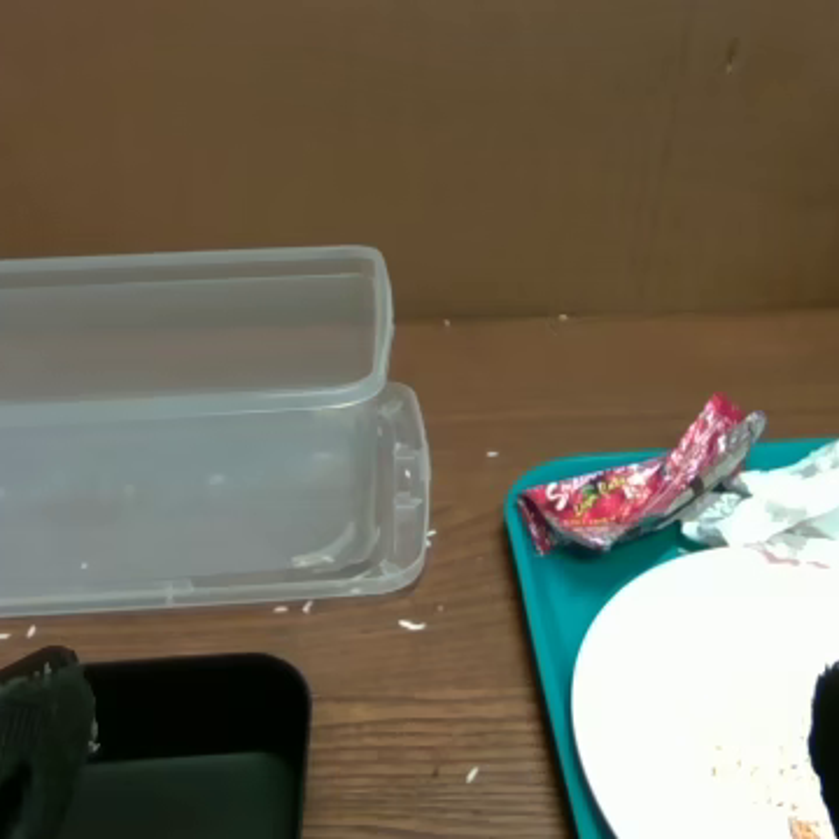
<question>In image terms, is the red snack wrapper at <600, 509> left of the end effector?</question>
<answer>No</answer>
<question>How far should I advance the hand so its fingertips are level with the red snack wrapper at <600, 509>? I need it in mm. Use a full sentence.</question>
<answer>Depth-wise, along the approach, the red snack wrapper at <600, 509> lies in front of the fingers by 238 mm.</answer>
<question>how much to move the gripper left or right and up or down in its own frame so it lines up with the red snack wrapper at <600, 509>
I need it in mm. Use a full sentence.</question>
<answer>The in-plane displacement from the gripper axis to the red snack wrapper at <600, 509> amounts to 70 mm to the right and 125 mm down.</answer>
